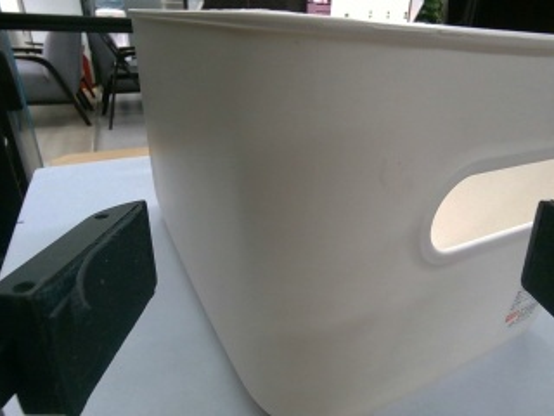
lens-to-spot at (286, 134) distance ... 92 mm
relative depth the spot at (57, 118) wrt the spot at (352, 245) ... 2713 mm
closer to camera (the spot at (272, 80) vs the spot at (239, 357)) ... the spot at (272, 80)
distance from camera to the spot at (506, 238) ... 144 mm
